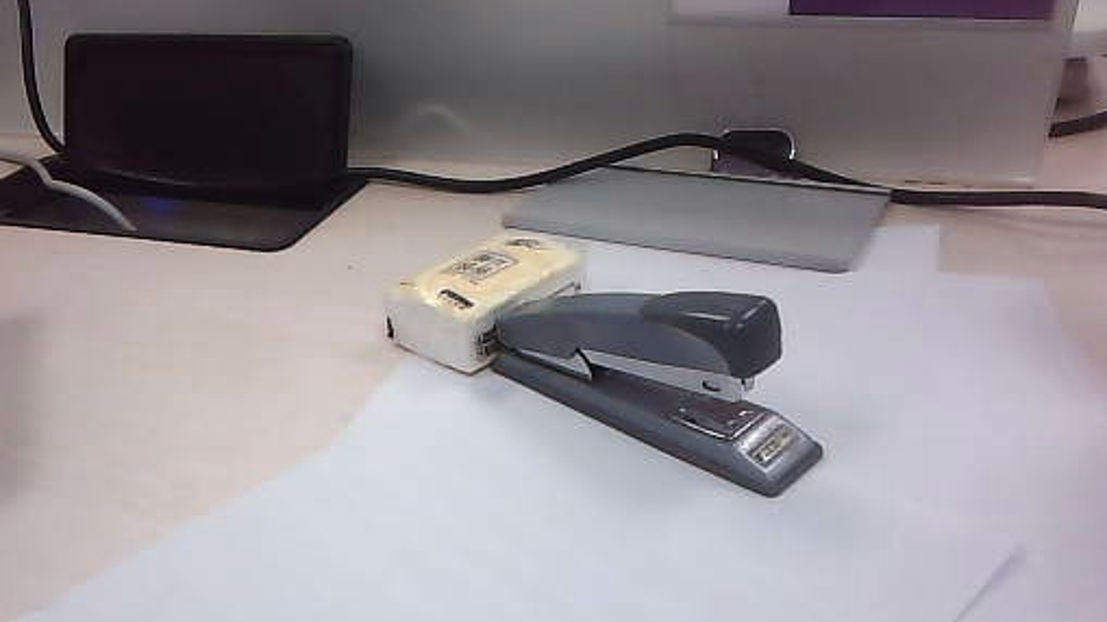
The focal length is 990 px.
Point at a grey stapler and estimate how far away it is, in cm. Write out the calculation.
Pixel: (660, 368)
Edge pixels: (638, 437), (702, 292)
Span in pixels = √((702 - 638)² + (437 - 292)²) = 158 px
True span ≈ 5.8 cm
Depth = focal length · true span / span in pixels = 990 · 5.8 / 158 = 36.3 cm
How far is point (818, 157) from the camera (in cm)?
55.7
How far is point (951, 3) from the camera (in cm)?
48.4
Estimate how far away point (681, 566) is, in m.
0.31
